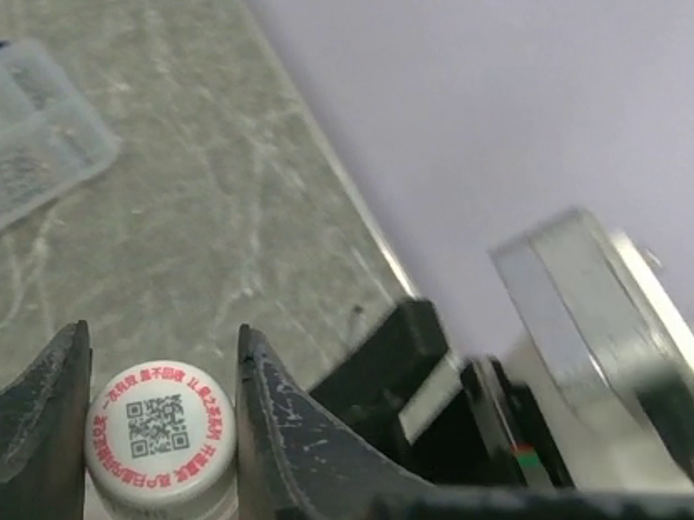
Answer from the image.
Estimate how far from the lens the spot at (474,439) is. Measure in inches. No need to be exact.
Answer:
About 9 in.
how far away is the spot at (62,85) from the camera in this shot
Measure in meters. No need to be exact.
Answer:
About 0.62 m.
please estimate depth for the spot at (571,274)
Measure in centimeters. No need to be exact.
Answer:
About 17 cm.
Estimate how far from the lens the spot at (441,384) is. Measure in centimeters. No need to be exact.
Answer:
About 24 cm.
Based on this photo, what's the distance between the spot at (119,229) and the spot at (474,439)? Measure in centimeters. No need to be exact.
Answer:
About 49 cm.
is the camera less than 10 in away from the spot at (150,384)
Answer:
Yes.
